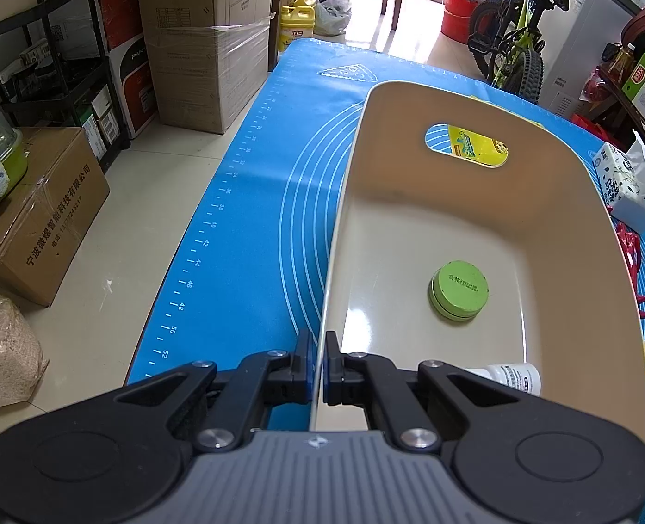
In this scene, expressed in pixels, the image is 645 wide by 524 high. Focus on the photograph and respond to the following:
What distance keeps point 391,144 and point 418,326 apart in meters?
0.152

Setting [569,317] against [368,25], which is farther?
[368,25]

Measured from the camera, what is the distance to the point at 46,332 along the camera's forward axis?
0.602m

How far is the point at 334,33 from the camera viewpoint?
57.60 inches

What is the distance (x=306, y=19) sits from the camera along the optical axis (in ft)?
3.809

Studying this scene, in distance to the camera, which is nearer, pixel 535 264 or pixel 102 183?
pixel 535 264

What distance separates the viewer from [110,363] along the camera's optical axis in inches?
23.73

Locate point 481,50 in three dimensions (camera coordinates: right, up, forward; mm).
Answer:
(514, 676, 871)

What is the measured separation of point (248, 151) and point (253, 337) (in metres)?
0.197

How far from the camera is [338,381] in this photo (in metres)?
0.098

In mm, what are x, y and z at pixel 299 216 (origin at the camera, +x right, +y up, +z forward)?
(-21, 40, 304)

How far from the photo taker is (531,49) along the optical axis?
753mm

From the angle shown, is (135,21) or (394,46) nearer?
(135,21)

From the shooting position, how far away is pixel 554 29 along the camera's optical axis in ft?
3.292

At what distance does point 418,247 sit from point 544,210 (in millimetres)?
130

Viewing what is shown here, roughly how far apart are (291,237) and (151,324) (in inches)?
5.36

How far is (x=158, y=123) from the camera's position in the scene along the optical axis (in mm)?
1004
